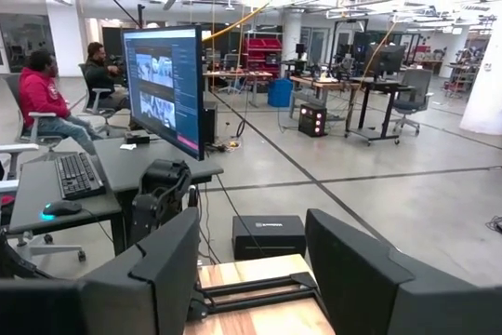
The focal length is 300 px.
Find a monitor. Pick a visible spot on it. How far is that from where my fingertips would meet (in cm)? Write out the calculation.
Where the fingertips would meet: at (253, 220), depth ≈ 10.9 cm
Monitor: at (163, 49), depth ≈ 106.6 cm
Forward = object depth - fingertip depth = 106.6 - 10.9 = 95.7 cm
Right of the fingertips ≈ -22.6 cm
Down from the fingertips ≈ -44.1 cm
Total distance = √(forward² + right² + down²) = √(95.7² + (-22.6)² + (-44.1)²) = 107.8 cm
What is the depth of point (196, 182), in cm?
124.4
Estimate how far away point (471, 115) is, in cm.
532.7
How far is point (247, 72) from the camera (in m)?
6.010
